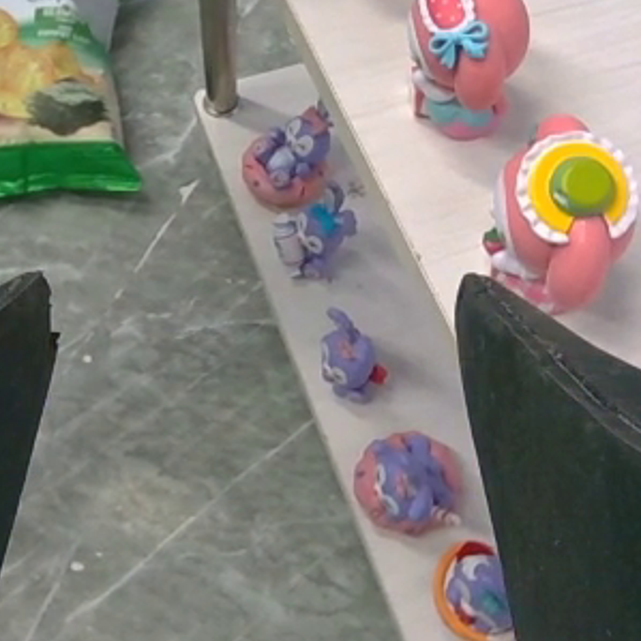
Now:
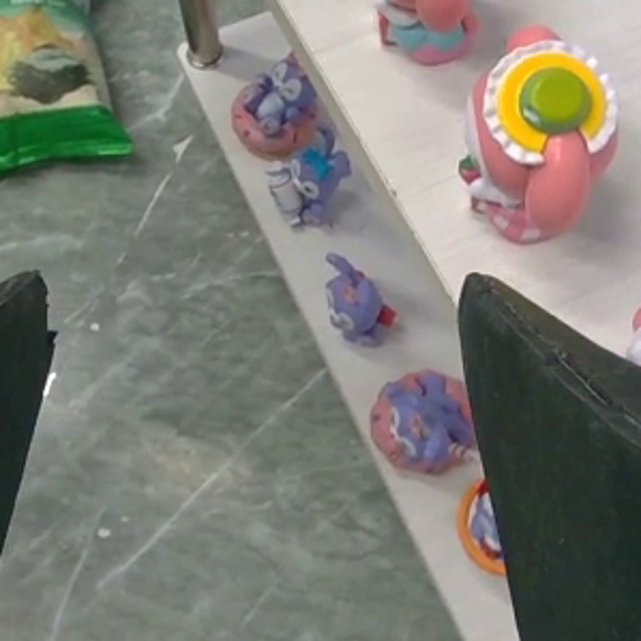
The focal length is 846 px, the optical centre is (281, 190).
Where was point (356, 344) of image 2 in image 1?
[346, 399]
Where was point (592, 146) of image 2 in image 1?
[614, 232]
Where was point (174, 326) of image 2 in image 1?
[165, 366]
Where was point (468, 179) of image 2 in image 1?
[491, 250]
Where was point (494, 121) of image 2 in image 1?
[525, 200]
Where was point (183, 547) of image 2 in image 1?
[155, 588]
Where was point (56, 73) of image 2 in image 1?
[74, 107]
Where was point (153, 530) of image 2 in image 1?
[126, 568]
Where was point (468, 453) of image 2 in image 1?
[449, 516]
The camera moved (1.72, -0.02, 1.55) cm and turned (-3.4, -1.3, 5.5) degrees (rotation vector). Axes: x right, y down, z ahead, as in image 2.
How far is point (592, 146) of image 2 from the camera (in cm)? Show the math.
Same point in image 1: (614, 232)
Lens distortion: small
Without the rotation = (614, 232) rotated by (3.4, 1.3, -5.5) degrees = (636, 149)
Parallax in x = 636 − 592 = 44 px
Pixels from centre = 636 − 281 = 355 px
Depth = (focal length × move right − pixels from centre × move ahead) / parallax = (846 × 1.72 − 355 × 1.55) / 44 = (1455.12 − 550.25) / 44 = 904.87 / 44 = 20.6 cm
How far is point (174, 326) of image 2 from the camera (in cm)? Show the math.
Same point in image 1: (165, 366)
Lens distortion: small
Without the rotation = (165, 366) rotated by (3.4, 1.3, -5.5) degrees = (200, 323)
Parallax in x = 200 − 174 = 26 px
Pixels from centre = 200 − 281 = -81 px
Depth = (focal length × move right − pixels from centre × move ahead) / parallax = (846 × 1.72 − (-81) × 1.55) / 26 = (1455.12 − (-125.55)) / 26 = 1580.67 / 26 = 60.8 cm
